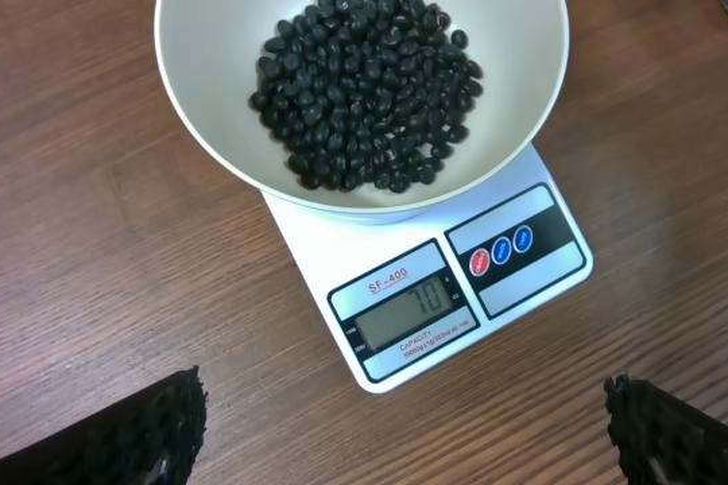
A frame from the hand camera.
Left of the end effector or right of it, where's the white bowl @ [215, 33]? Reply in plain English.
The answer is left.
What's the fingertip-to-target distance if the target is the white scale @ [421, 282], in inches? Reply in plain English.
Something like 5.8 in.
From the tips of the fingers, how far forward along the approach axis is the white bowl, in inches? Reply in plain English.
About 6.1 in, forward only.
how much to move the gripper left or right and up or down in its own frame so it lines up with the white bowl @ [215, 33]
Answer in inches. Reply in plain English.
The gripper should go 3.7 in left and 2.8 in up.
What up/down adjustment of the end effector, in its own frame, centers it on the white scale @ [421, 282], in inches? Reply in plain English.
The gripper should go 2.1 in down.
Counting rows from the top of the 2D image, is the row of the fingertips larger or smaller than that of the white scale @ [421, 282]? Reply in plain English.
The row number is larger for the fingertips.
